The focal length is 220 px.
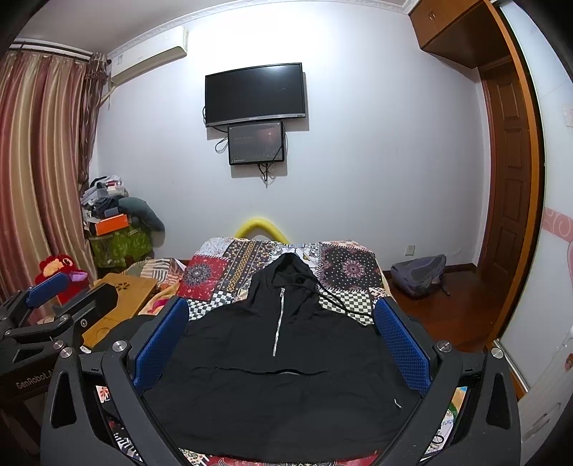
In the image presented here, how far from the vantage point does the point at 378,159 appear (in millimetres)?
1412

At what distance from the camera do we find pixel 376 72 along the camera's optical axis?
1.190 metres

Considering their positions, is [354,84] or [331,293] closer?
[331,293]

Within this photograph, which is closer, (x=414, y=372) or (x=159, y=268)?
(x=414, y=372)

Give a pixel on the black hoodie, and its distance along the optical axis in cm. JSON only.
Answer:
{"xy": [279, 358], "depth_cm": 42.0}

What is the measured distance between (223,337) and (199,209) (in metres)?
1.353

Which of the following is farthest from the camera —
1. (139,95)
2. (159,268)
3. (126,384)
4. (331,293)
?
(139,95)

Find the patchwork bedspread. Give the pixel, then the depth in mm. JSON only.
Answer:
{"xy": [344, 269], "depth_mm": 809}

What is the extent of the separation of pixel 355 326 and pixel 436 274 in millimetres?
1230

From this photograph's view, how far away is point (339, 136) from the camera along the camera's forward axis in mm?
1388

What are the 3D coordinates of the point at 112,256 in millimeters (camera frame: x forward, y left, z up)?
(1324, 1279, -149)

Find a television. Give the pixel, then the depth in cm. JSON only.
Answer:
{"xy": [255, 93], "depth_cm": 127.7}

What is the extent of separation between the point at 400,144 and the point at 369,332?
1.439 metres

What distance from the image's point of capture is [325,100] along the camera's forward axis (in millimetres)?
1309

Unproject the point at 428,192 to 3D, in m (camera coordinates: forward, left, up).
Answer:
(1.442, -1.178, 0.357)

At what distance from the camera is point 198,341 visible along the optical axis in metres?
0.449

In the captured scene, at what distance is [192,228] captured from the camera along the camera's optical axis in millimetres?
1699

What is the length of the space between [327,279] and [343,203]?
920 millimetres

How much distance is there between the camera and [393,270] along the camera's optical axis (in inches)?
58.67

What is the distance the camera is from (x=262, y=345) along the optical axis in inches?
18.04
